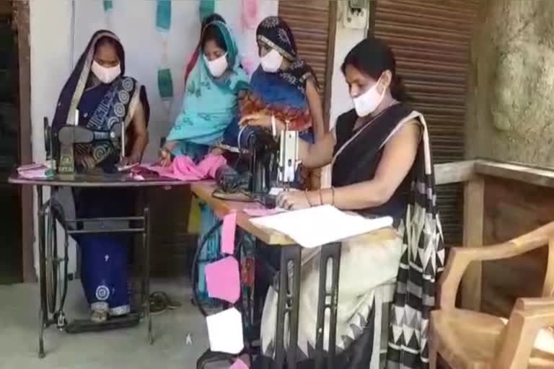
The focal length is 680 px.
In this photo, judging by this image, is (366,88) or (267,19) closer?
(366,88)

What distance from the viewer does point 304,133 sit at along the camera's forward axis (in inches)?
120

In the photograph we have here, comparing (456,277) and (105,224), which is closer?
(456,277)

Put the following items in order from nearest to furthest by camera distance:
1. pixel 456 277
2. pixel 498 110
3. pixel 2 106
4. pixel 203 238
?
pixel 456 277 → pixel 203 238 → pixel 498 110 → pixel 2 106

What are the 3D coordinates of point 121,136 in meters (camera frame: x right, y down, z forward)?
(-0.68, -0.21, 2.96)

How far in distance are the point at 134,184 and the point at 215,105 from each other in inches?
25.3

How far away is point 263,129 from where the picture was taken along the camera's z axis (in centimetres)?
261

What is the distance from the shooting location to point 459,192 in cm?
377

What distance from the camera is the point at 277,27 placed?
2959 mm

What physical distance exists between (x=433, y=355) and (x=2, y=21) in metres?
3.64

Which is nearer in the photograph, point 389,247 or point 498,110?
point 389,247

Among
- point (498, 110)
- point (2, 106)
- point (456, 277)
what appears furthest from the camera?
point (2, 106)

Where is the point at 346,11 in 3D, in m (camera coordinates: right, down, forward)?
(0.39, -0.97, 3.85)

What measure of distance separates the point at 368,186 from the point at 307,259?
30 cm

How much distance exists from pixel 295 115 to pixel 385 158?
0.89 m

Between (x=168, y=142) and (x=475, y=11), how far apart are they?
185 centimetres

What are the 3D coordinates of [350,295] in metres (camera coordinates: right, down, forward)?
(0.23, 0.35, 2.17)

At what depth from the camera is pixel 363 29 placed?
153 inches

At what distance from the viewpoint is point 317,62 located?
12.7 ft

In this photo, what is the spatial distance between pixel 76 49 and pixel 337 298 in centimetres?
220

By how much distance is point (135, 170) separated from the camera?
2.93 metres

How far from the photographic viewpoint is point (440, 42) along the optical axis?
378 cm

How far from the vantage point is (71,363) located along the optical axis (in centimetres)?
271
